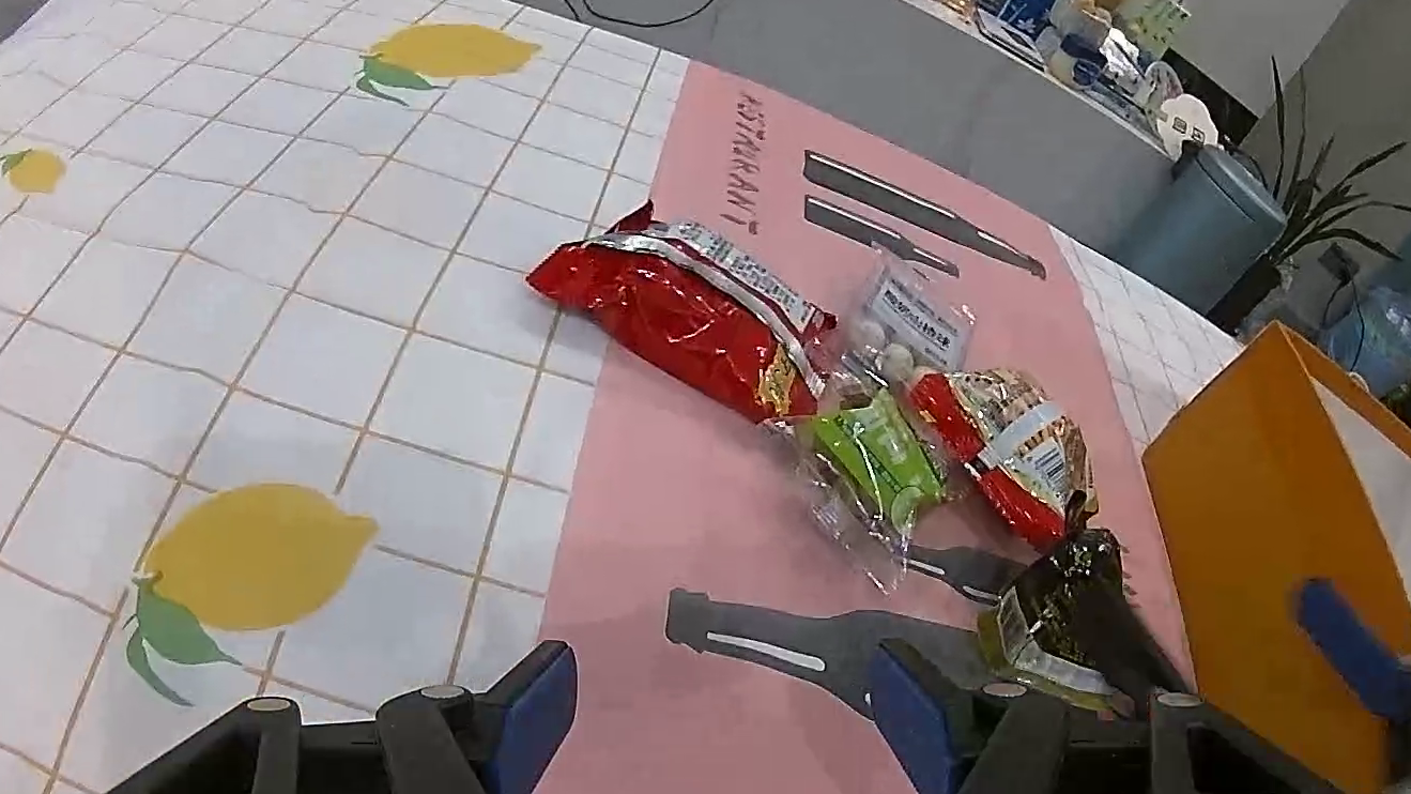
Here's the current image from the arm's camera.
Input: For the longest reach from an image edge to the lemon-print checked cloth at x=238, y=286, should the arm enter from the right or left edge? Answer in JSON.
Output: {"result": "right"}
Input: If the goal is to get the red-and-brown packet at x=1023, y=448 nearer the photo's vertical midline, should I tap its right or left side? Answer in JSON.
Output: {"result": "right"}
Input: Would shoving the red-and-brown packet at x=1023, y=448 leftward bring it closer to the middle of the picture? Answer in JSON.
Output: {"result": "yes"}
